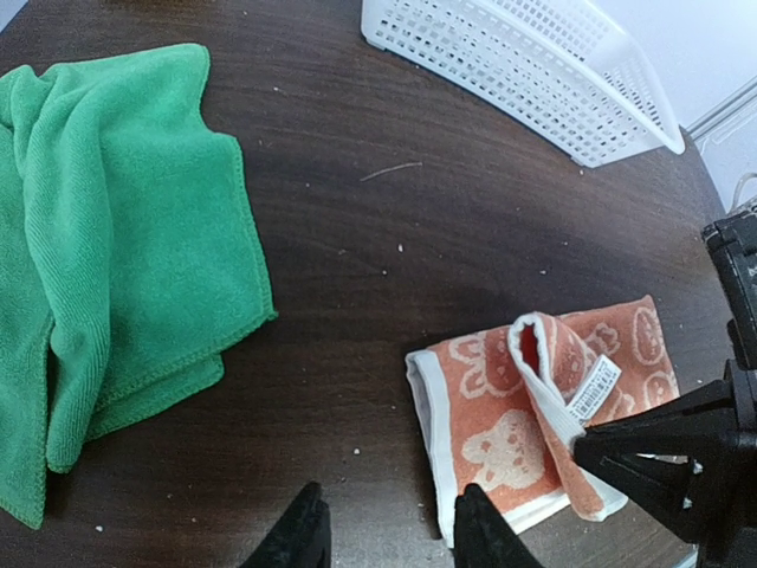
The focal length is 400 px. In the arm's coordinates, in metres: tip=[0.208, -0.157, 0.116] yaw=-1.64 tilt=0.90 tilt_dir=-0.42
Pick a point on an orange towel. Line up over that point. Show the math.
Orange towel: at (495, 391)
Spot straight below the gripper: (309, 476)
Gap right in the picture ≈ 0.103 m
Gap up in the picture ≈ 0.048 m
Picture right, in the arm's axes = (cos(yaw), sin(yaw)) = (cos(-1.64), sin(-1.64)) = (-0.069, -0.998)
Picture up, in the arm's axes = (-sin(yaw), cos(yaw)) = (0.998, -0.069)
Move = gap right * picture right + gap up * picture up = 0.103 * (-0.069, -0.998) + 0.048 * (0.998, -0.069) = (0.041, -0.106) m
New position = tip + move = (0.208, -0.157) + (0.041, -0.106) = (0.249, -0.263) m
Distance to move = sqrt(0.041^2 + (-0.106)^2) = 0.114 m
Lined up before the move (within 0.02 m)? 0.114 >= 0.02, so no
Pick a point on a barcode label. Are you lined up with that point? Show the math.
Barcode label: at (597, 385)
Spot straight below the gripper: (309, 476)
Gap right in the picture ≈ 0.122 m
Gap up in the picture ≈ 0.041 m
Picture right, in the arm's axes = (cos(yaw), sin(yaw)) = (cos(-1.64), sin(-1.64)) = (-0.069, -0.998)
Picture up, in the arm's axes = (-sin(yaw), cos(yaw)) = (0.998, -0.069)
Move = gap right * picture right + gap up * picture up = 0.122 * (-0.069, -0.998) + 0.041 * (0.998, -0.069) = (0.033, -0.125) m
New position = tip + move = (0.208, -0.157) + (0.033, -0.125) = (0.241, -0.282) m
Distance to move = sqrt(0.033^2 + (-0.125)^2) = 0.129 m
Lined up (within 0.02 m)? 0.129 >= 0.02, so no
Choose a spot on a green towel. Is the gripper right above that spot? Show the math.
Green towel: at (135, 277)
Spot straight below the gripper: (309, 476)
Gap right in the picture ≈ -0.101 m
Gap up in the picture ≈ 0.089 m
Picture right, in the arm's axes = (cos(yaw), sin(yaw)) = (cos(-1.64), sin(-1.64)) = (-0.069, -0.998)
Picture up, in the arm's axes = (-sin(yaw), cos(yaw)) = (0.998, -0.069)
Move = gap right * picture right + gap up * picture up = -0.101 * (-0.069, -0.998) + 0.089 * (0.998, -0.069) = (0.096, 0.095) m
New position = tip + move = (0.208, -0.157) + (0.096, 0.095) = (0.304, -0.062) m
Distance to move = sqrt(0.096^2 + 0.095^2) = 0.135 m
Lined up (within 0.02 m)? 0.135 >= 0.02, so no
